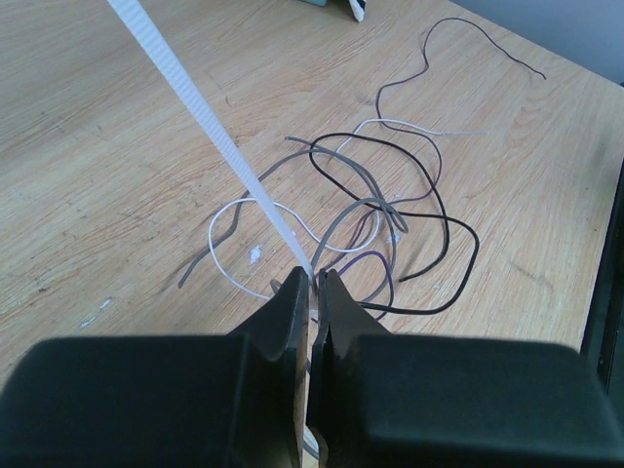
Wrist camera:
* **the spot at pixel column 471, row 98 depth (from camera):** 447 mm
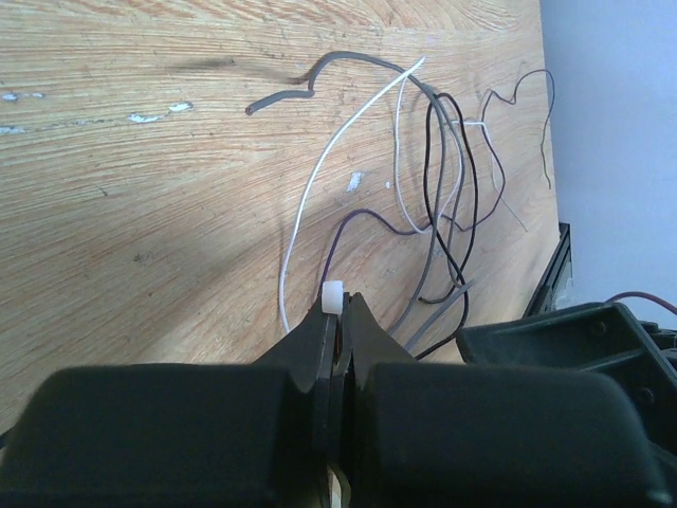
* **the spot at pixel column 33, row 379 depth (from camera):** 111 mm
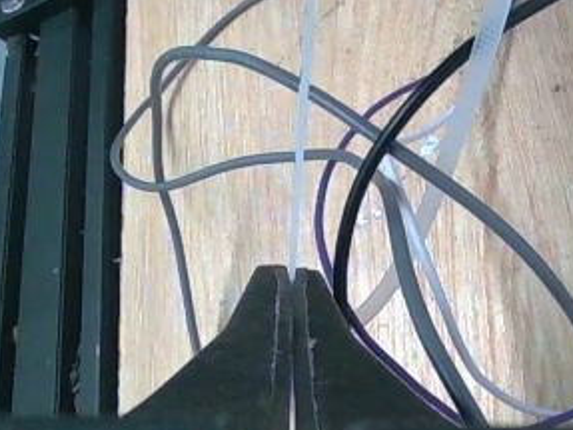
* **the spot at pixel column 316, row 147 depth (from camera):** 251 mm
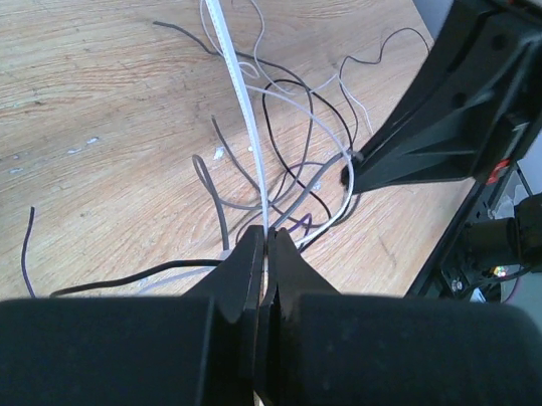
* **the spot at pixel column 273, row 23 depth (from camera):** 430 mm
